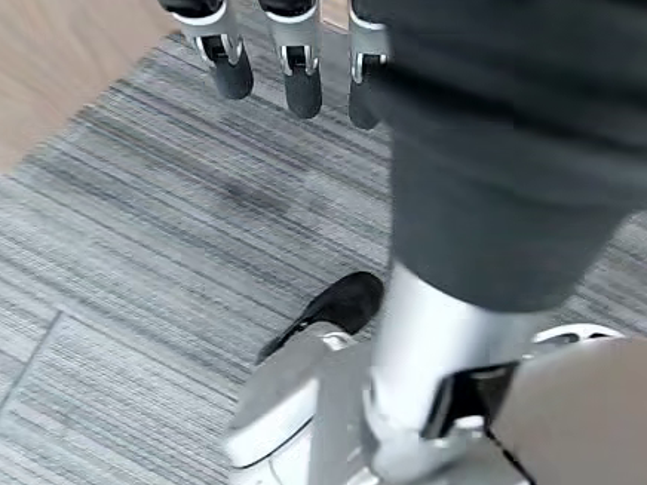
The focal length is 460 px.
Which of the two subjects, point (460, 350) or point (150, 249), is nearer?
point (460, 350)

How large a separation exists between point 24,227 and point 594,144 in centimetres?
68.4

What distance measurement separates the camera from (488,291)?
8.0cm

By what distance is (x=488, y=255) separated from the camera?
2.81 inches

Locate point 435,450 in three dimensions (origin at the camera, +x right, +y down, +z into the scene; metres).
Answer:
(0.026, 0.049, 0.111)

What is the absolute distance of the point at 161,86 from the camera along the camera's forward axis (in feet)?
2.075

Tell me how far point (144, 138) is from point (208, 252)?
0.178 meters

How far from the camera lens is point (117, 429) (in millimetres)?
568

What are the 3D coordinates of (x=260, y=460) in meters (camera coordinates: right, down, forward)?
(-0.034, 0.118, 0.258)

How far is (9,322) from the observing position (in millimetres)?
584

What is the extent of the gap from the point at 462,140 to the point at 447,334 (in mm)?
44

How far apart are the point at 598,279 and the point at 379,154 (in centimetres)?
33.1

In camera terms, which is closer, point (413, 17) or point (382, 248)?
point (413, 17)

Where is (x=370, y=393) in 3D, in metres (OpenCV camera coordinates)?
(0.012, 0.038, 0.117)

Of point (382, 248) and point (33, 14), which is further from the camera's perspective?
point (382, 248)

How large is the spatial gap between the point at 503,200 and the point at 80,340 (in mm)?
622

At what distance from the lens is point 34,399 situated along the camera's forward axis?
0.571 metres

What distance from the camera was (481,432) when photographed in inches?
4.20

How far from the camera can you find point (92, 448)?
0.564m

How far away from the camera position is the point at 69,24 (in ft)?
1.587

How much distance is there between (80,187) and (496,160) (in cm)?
64.8

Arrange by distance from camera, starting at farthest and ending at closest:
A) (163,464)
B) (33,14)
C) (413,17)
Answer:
(163,464)
(33,14)
(413,17)

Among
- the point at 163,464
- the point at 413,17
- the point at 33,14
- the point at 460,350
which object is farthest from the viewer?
the point at 163,464
